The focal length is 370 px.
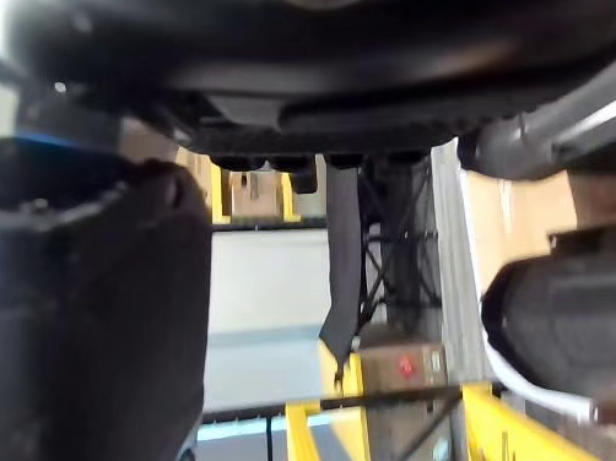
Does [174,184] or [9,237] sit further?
[174,184]

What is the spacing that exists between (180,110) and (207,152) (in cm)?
1.4

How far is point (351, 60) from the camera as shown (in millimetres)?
49

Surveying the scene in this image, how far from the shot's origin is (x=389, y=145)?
73mm

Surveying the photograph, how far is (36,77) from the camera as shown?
5.1 cm

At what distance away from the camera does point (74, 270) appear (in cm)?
4.3

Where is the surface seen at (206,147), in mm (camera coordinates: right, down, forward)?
(-19, -15, 68)

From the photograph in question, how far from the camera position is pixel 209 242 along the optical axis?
73mm

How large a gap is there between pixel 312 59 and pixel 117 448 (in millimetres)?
63

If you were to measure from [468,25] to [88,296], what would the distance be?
5.8 cm

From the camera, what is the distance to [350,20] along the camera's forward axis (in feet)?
0.150

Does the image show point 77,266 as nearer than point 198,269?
Yes

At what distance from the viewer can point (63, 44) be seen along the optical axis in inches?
1.82

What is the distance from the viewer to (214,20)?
0.044 m

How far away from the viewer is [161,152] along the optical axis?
63 mm

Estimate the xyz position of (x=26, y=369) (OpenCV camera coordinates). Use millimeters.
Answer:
(-32, 16, 40)

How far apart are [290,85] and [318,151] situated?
24mm

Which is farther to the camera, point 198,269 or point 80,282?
point 198,269

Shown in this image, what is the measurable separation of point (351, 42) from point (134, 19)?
0.086 feet

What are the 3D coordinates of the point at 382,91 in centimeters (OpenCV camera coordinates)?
(1.1, -2.0, 5.4)
